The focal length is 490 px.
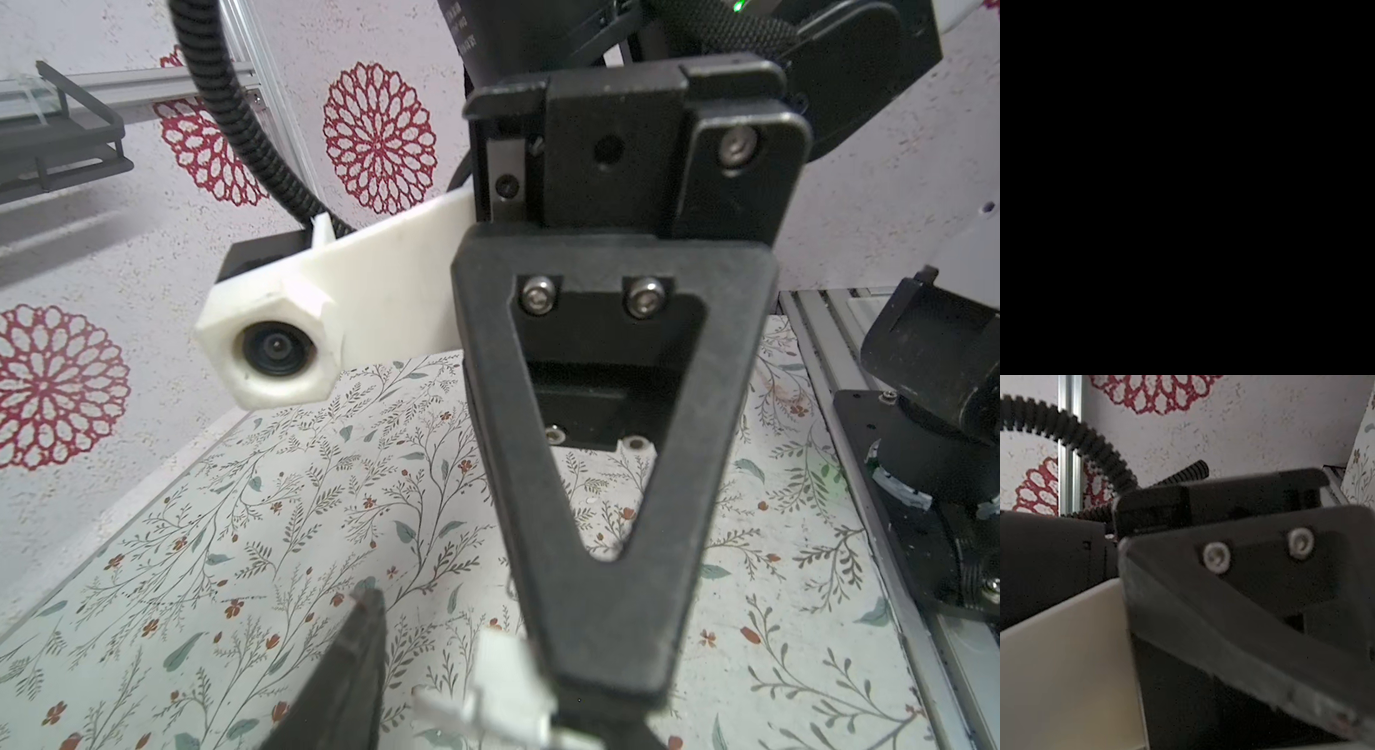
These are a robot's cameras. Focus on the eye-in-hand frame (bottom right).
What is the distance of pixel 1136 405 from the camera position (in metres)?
0.676

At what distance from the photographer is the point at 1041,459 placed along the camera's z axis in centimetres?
70.6

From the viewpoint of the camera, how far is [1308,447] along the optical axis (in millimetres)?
710

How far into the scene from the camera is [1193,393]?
67.1 centimetres

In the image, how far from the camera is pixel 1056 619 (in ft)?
0.419

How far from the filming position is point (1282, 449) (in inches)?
28.01

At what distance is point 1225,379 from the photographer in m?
0.663

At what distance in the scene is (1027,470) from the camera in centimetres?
71.1

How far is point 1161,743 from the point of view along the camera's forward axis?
13.0 centimetres
